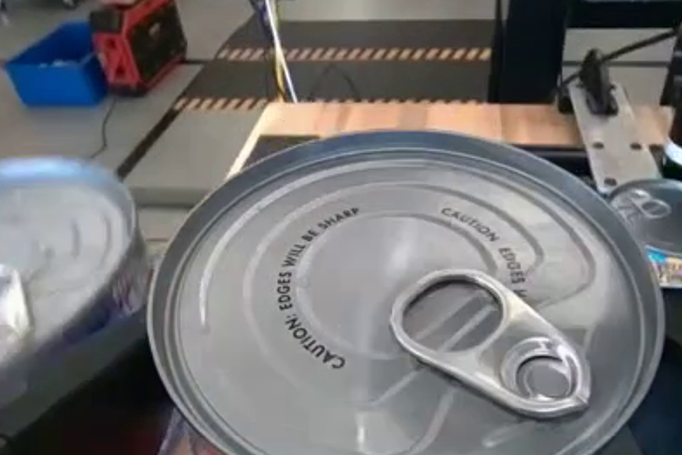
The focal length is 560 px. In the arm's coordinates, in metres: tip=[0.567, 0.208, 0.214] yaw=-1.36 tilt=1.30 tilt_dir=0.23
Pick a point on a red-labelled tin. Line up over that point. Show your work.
Red-labelled tin: at (403, 325)
Going straight down, the gripper lands at: (397, 323)
Gap right in the picture ≈ 0.001 m
Gap up in the picture ≈ -0.015 m
Picture right, in the arm's axes = (cos(yaw), sin(yaw)) = (cos(-1.36), sin(-1.36)) = (0.209, -0.978)
Picture up, in the arm's axes = (-sin(yaw), cos(yaw)) = (0.978, 0.209)
Move = gap right * picture right + gap up * picture up = 0.001 * (0.209, -0.978) + (-0.015) * (0.978, 0.209) = (-0.014, -0.004) m
Target = tip + move = (0.567, 0.208) + (-0.014, -0.004) = (0.553, 0.204) m
Length of the move = sqrt((-0.014)^2 + (-0.004)^2) = 0.015 m
Lined up before the move (within 0.02 m)? 0.015 < 0.02, so yes
